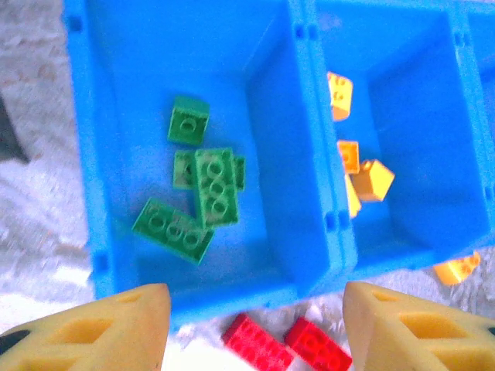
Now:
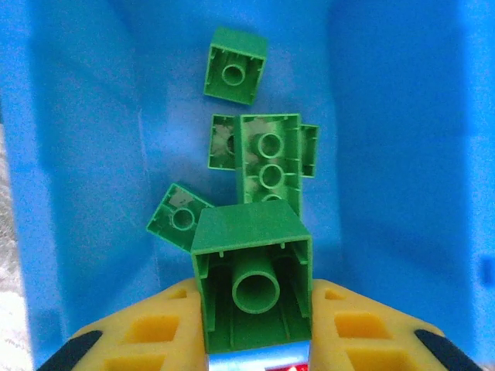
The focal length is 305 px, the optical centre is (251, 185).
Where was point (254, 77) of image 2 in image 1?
[201, 128]
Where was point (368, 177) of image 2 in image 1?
[276, 187]
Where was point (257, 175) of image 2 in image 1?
[208, 189]
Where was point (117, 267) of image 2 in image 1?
[123, 247]
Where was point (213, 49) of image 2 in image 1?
[175, 112]
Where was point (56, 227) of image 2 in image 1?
[106, 210]
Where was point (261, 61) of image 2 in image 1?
[206, 118]
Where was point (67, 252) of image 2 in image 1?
[109, 225]
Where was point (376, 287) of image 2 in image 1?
[288, 256]
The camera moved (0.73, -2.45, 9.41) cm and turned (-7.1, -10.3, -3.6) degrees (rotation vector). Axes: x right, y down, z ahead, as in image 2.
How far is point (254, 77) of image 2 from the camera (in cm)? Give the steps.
In image 1: (201, 128)
Lens distortion: small
Without the rotation = (201, 128) rotated by (7.1, 10.3, 3.6) degrees = (261, 87)
Disparity in y = 87 - 77 = 10 px
Pixels from centre = 87 - 185 = -98 px
Depth = (focal length * move down - pixels from centre * move ahead) / disparity = (305 * (-2.45) - (-98) * 9.41) / 10 = (-747.25 - (-922.18)) / 10 = 174.93 / 10 = 17.5 cm
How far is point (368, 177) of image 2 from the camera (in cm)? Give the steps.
In image 1: (276, 187)
Lens distortion: small
Without the rotation = (276, 187) rotated by (7.1, 10.3, 3.6) degrees = (334, 152)
Disparity in x = 334 - 368 = -34 px
Pixels from centre = 334 - 251 = 83 px
Depth = (focal length * move right - pixels from centre * move ahead) / disparity = (305 * 0.73 - 83 * 9.41) / (-34) = (222.65 - 781.03) / (-34) = -558.38 / (-34) = 16.4 cm
